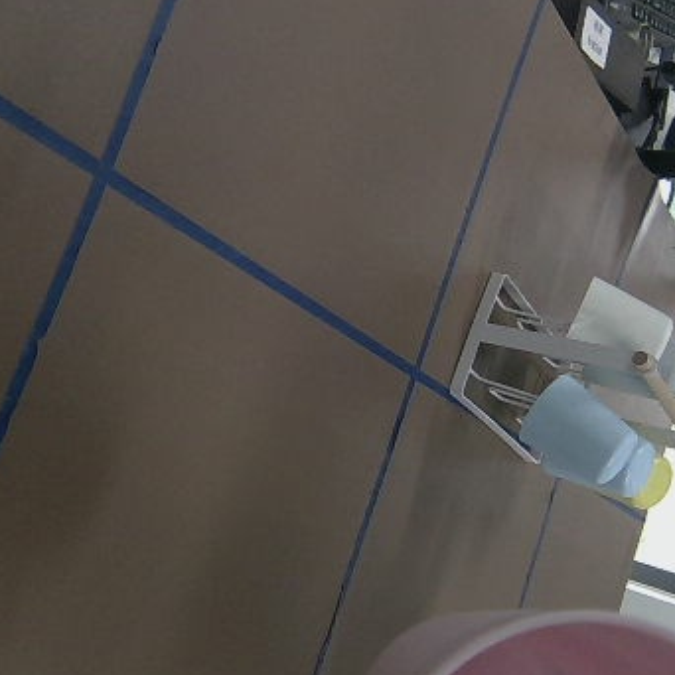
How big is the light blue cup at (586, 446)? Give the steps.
Real size ≈ 9.4 cm
Edge pixels: (535, 400), (616, 473)
Apparent size = √((616 − 535)² + (473 − 400)²) = 109 px
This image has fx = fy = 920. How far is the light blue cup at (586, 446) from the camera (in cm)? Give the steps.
Depth = focal length × real size ÷ apparent size = 920 × 9.4 ÷ 109 = 79.3 cm
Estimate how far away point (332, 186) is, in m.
0.686
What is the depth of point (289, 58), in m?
0.625
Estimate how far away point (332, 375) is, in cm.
72.7
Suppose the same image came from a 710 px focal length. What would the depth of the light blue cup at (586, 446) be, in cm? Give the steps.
Depth = focal length × real size ÷ apparent size = 710 × 9.4 ÷ 109 = 61.2 cm
